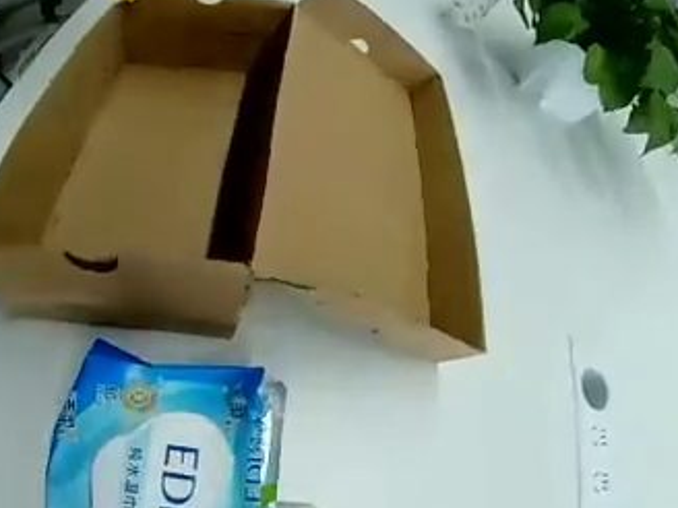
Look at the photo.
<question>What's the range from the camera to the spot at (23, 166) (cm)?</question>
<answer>~21.7 centimetres</answer>
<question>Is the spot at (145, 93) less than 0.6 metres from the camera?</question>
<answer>yep</answer>
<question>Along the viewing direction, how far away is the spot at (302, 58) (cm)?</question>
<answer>~30.9 centimetres</answer>
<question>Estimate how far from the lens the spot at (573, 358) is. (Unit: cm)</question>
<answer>~36.0 centimetres</answer>
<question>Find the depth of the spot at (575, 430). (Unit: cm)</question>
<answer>~32.2 centimetres</answer>
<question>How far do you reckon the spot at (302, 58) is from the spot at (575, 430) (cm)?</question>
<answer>~37.4 centimetres</answer>
